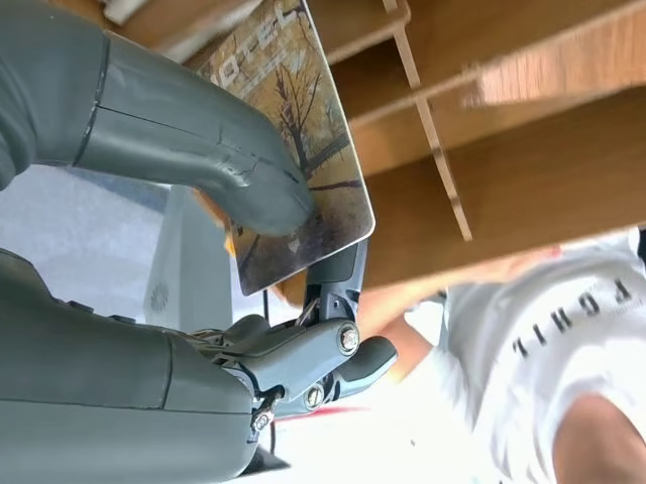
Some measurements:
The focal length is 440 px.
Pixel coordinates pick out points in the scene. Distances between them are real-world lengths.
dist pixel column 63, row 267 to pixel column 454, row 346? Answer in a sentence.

The vector from pixel column 63, row 267 to pixel column 454, row 346 has a length of 2127 mm.

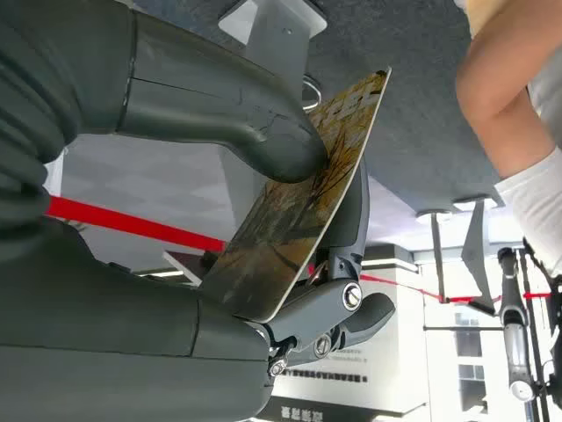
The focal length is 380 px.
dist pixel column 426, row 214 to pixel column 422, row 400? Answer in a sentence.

The vector from pixel column 426, row 214 to pixel column 422, row 400 has a length of 2296 mm.

